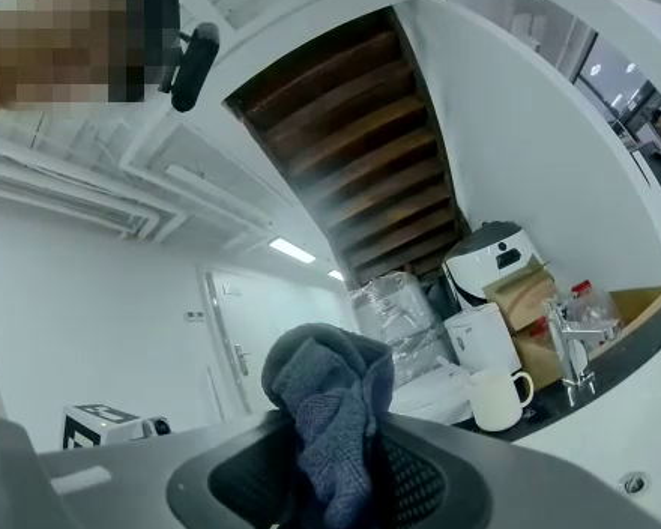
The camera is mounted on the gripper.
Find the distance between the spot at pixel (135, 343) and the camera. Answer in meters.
1.31 m
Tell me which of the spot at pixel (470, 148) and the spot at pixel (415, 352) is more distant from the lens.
the spot at pixel (470, 148)
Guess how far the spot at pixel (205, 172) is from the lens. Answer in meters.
1.89 m
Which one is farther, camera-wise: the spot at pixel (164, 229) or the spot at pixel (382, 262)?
the spot at pixel (382, 262)
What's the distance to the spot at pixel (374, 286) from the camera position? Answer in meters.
1.45 m
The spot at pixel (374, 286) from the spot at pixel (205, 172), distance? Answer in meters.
1.78 m
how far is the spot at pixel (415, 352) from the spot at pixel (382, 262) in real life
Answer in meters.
1.34 m
